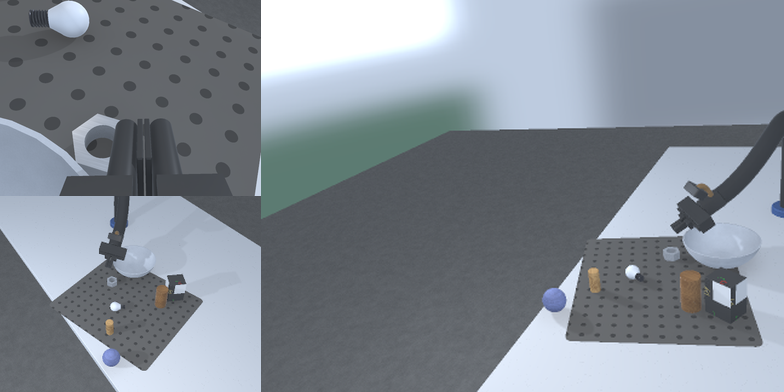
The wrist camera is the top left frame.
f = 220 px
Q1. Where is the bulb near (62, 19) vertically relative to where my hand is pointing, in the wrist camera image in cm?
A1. 4 up

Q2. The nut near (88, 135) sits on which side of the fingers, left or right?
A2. left

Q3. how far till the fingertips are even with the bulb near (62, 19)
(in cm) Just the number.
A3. 14

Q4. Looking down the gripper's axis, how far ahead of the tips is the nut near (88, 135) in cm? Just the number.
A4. 4

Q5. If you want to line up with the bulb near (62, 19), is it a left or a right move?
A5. left

